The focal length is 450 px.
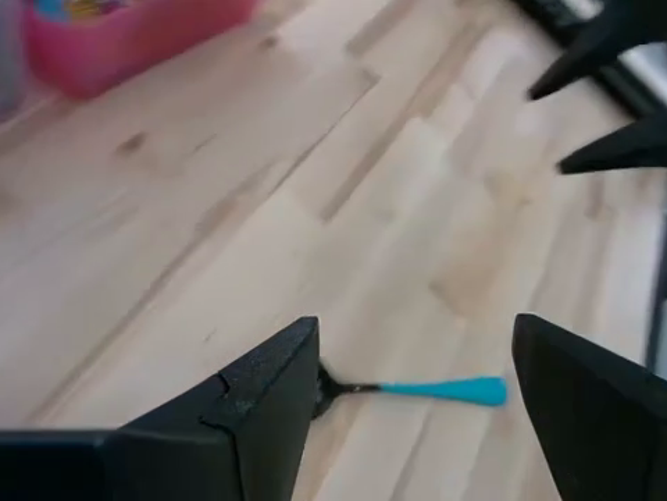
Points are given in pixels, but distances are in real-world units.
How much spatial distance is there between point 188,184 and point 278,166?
0.07 meters

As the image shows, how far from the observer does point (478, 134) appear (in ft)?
1.42

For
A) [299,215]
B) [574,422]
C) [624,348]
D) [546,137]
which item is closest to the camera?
[574,422]

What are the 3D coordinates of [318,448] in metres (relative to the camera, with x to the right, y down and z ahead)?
(-0.008, 0.117, 0.266)

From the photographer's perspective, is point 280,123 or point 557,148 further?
point 557,148

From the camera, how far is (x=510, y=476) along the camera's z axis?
30.7 centimetres

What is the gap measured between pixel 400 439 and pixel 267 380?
0.796 ft

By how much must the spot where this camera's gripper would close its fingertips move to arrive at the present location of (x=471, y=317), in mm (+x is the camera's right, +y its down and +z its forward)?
(88, 33, 238)

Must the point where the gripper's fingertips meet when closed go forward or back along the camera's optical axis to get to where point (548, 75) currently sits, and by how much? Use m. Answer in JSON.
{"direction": "forward", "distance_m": 0.125}

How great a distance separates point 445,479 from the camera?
0.945ft

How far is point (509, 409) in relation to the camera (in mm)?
327

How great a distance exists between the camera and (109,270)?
0.26 metres

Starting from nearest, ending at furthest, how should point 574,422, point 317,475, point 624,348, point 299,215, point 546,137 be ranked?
point 574,422
point 317,475
point 299,215
point 624,348
point 546,137

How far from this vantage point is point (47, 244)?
0.834 feet

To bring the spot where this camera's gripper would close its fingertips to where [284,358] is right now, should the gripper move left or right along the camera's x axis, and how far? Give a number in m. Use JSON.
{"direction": "left", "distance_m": 0.029}

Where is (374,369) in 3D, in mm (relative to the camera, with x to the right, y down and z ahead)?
(28, 79, 298)

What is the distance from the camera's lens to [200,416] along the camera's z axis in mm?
63

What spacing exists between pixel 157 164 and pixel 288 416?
25.1cm

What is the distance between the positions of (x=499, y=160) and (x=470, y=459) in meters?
0.28

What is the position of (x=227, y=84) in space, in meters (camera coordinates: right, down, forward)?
(-0.077, -0.121, 0.338)

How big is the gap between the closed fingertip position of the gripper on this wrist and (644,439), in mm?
55

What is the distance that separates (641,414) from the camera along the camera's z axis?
5.8 centimetres

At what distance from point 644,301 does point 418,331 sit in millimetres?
288

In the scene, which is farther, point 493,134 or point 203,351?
point 493,134

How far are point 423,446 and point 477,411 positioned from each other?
0.175ft

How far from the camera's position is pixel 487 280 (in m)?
0.37
